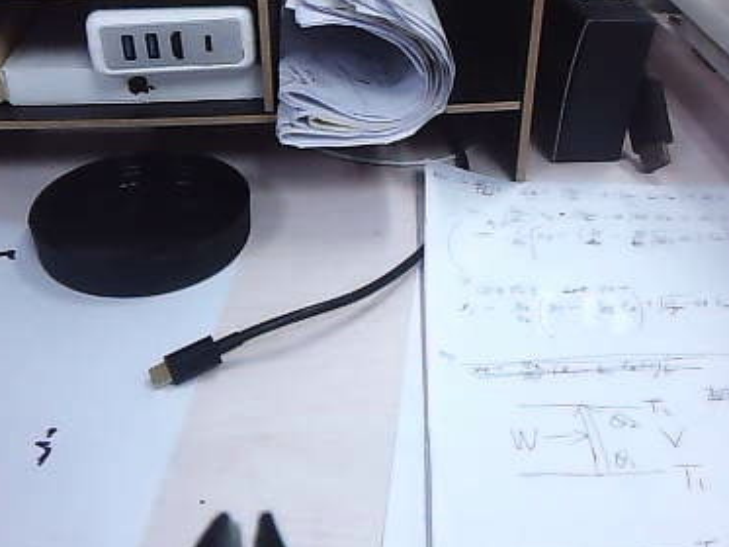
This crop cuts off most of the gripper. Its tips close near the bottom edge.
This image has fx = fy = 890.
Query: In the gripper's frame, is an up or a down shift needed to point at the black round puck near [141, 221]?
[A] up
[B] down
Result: B
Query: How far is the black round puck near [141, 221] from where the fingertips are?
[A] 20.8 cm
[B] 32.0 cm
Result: B
